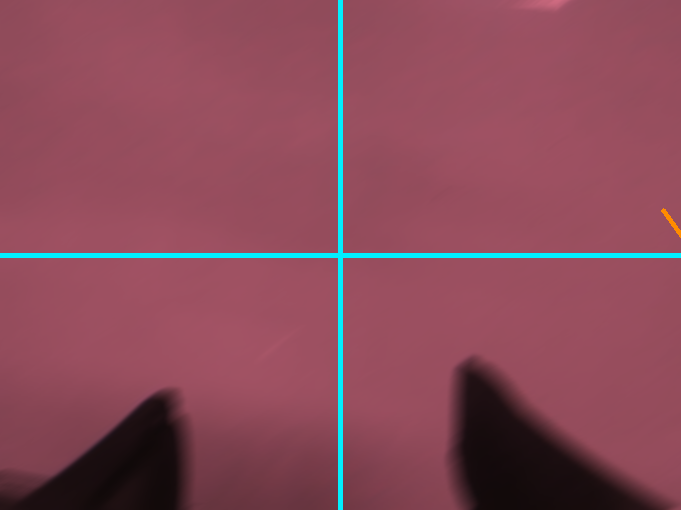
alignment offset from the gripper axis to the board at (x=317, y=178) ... 0.2 centimetres left / 1.2 centimetres up.
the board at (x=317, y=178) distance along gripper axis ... 19.3 centimetres.
